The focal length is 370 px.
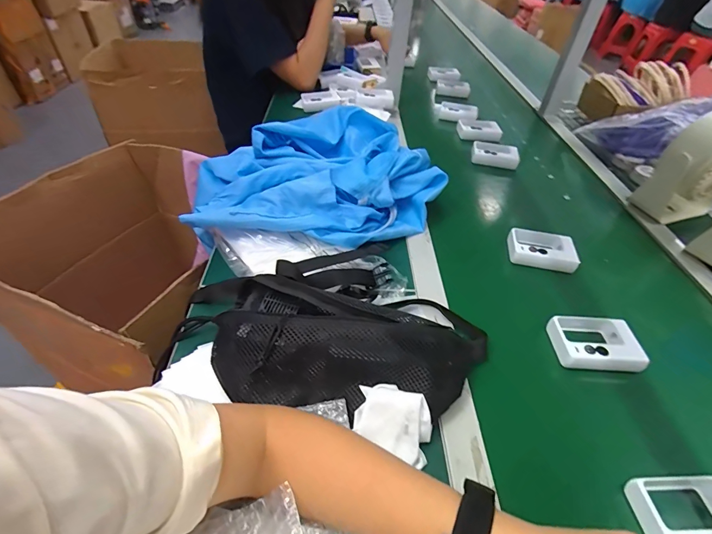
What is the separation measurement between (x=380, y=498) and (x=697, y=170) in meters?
0.694

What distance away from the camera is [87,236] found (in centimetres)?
87.2

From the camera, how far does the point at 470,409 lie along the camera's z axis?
15.34 inches

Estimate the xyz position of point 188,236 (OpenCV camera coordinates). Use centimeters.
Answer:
(-52.7, -9.7, 115.3)

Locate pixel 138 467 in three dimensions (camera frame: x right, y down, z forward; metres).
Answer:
(-0.118, 0.109, 0.200)

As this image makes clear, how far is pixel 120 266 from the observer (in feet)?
3.227

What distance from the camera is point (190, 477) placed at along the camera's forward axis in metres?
0.220

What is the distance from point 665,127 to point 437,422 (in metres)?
0.757

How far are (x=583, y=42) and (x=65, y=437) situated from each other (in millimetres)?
1121

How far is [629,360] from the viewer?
0.430 meters

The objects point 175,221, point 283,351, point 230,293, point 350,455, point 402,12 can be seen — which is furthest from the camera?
point 175,221

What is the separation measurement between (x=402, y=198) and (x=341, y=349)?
33.3 centimetres

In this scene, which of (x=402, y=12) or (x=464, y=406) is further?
(x=402, y=12)

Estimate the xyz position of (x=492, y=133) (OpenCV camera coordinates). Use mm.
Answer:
(318, -310, 852)

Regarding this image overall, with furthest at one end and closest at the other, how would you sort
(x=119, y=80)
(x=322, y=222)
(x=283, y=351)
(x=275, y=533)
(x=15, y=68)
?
(x=15, y=68), (x=119, y=80), (x=322, y=222), (x=283, y=351), (x=275, y=533)

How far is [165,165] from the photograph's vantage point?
3.207 ft

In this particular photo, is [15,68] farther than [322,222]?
Yes

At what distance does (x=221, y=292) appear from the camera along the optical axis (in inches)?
18.66

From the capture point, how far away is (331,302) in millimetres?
388

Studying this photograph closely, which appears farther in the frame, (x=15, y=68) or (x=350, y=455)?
(x=15, y=68)

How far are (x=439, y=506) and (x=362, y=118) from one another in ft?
2.068

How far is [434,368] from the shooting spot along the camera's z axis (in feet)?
1.239

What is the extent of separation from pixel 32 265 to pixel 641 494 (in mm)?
1184
